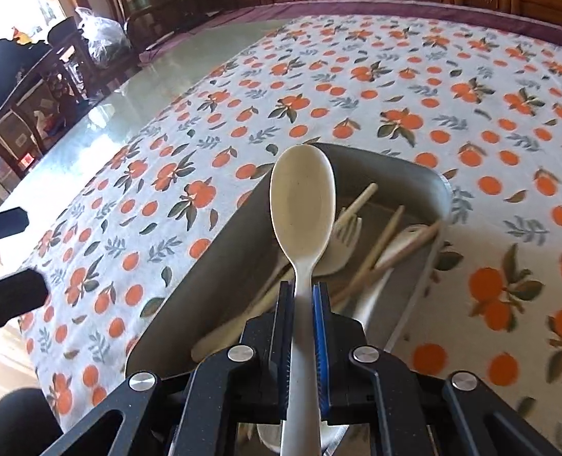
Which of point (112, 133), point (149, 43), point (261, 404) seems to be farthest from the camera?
point (149, 43)

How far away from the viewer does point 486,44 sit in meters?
0.364

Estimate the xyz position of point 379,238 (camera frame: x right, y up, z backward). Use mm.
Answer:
(67, -8, -208)

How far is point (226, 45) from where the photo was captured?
2.038 feet

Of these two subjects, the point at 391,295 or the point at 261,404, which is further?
the point at 391,295

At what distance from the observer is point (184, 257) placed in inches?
10.62

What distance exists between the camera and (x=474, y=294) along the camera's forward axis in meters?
0.176

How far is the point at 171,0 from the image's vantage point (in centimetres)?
137.3

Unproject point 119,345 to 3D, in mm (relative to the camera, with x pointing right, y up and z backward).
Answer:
(-138, -101, -231)

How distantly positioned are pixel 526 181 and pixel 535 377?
166mm

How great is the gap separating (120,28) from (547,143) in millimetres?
1977

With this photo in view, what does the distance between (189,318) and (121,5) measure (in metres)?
1.976

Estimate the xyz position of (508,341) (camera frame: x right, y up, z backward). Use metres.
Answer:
(0.139, -0.073, -0.150)

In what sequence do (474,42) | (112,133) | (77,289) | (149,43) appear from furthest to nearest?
(149,43) → (112,133) → (474,42) → (77,289)

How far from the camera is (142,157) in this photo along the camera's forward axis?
0.407m

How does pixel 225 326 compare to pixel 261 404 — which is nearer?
pixel 261 404

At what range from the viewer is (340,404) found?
69mm

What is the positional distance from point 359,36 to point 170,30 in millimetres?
1480

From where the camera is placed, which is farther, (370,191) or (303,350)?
(370,191)

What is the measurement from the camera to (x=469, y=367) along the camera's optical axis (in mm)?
151

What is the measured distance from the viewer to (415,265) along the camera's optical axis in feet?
0.654

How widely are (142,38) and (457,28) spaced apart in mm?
1610

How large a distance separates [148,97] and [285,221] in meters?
0.559
